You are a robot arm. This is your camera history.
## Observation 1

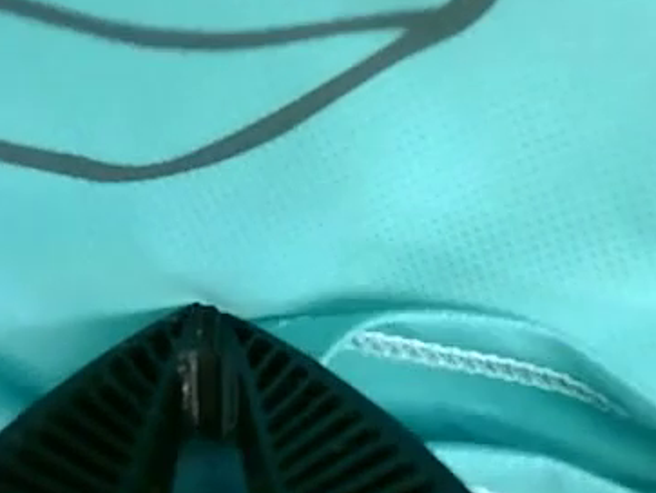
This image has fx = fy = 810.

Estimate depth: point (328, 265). Somewhere near 126mm.
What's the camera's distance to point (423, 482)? 93mm, roughly.
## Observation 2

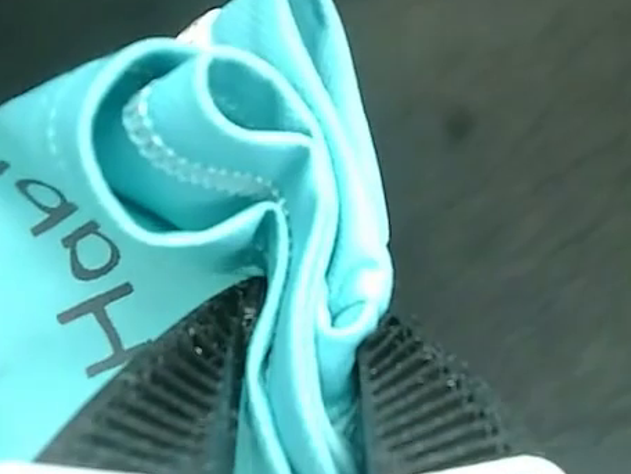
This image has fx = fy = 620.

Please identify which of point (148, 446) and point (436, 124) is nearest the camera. That's point (148, 446).
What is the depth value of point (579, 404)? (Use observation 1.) Point (579, 404) sits about 138mm away.
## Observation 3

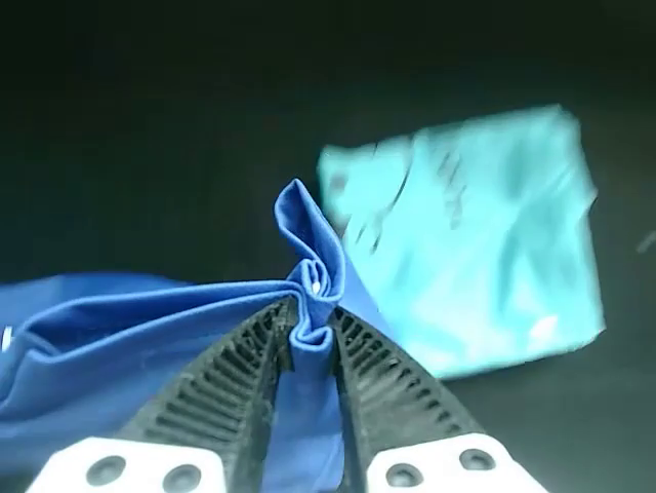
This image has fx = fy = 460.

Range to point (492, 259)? Approximately 296mm.
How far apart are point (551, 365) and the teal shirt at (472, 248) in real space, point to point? roughly 98mm
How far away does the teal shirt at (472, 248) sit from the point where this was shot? Approximately 296mm.
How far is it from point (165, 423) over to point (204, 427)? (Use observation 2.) My estimate is 6mm.
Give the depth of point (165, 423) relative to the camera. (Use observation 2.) It's 93mm away.
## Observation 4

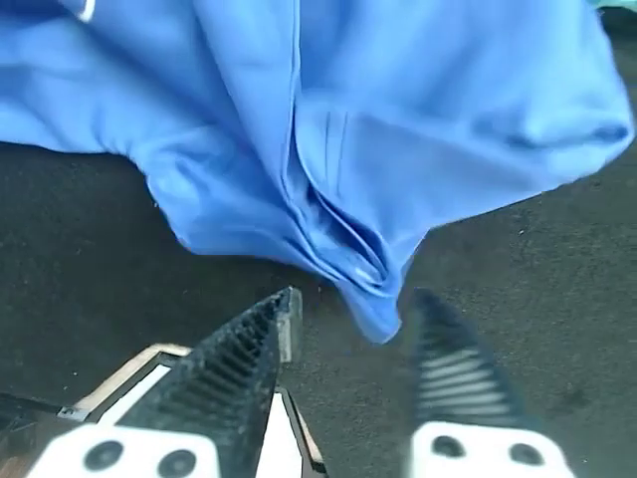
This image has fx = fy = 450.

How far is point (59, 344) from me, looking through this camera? Roughly 225mm.
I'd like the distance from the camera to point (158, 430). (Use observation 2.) It's 92mm away.
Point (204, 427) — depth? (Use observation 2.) It's roughly 94mm from the lens.
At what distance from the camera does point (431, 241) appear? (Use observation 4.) About 212mm from the camera.
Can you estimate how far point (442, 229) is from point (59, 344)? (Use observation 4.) 197mm or so.
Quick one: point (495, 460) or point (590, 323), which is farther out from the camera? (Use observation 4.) Point (590, 323).
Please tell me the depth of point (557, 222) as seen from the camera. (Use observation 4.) Close to 211mm.
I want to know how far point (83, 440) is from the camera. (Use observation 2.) Approximately 89mm.
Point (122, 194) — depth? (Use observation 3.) Roughly 305mm from the viewpoint.
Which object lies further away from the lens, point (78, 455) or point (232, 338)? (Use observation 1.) Point (232, 338) is further.
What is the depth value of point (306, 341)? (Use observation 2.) That's 110mm.
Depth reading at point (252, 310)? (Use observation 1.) Maybe 130mm.
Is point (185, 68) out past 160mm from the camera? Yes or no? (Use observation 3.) yes
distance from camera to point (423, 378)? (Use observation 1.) The camera is 135mm from point (423, 378).
